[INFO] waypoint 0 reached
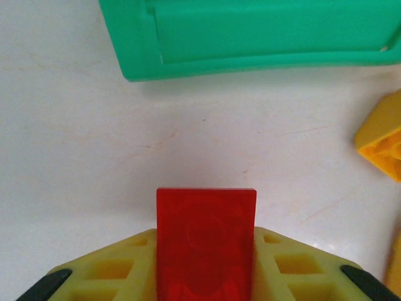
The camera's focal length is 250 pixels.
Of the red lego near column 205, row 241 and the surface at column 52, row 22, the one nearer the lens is the red lego near column 205, row 241.
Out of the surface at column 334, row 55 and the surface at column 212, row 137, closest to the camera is the surface at column 334, row 55.
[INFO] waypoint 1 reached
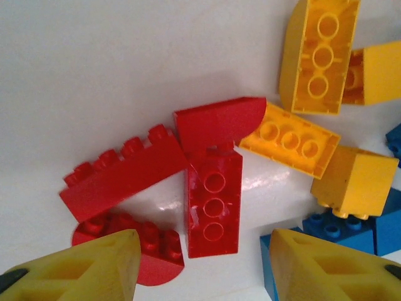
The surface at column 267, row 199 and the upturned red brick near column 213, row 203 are 50 millimetres apart.
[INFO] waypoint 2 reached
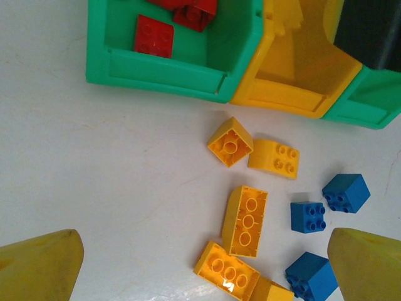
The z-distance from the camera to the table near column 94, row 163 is 200 millimetres.
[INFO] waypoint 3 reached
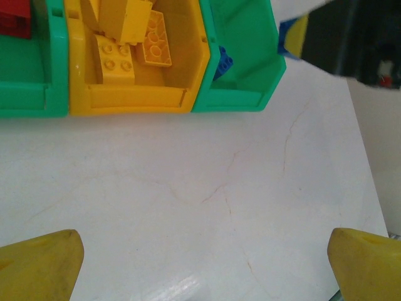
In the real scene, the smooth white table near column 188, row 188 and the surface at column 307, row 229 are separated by 236 millimetres, point to point.
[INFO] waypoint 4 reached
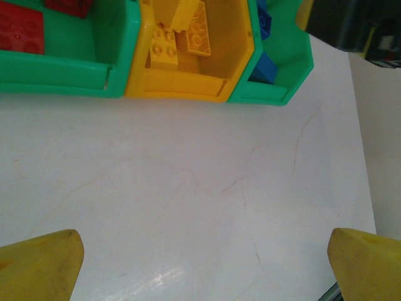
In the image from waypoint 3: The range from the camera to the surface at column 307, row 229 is 399 millimetres.
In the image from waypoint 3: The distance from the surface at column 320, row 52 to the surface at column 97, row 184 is 223 millimetres.
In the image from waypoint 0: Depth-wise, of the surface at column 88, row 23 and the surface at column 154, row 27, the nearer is the surface at column 154, row 27.
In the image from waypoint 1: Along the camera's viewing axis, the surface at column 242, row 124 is 127 millimetres out.
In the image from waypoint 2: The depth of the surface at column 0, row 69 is 179 millimetres.
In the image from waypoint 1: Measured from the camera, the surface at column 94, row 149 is 148 millimetres away.
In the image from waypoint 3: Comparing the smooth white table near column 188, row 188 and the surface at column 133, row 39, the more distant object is the smooth white table near column 188, row 188.
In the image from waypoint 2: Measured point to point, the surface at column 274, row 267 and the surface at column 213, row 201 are 105 millimetres apart.
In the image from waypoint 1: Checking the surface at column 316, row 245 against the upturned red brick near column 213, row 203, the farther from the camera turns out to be the upturned red brick near column 213, row 203.
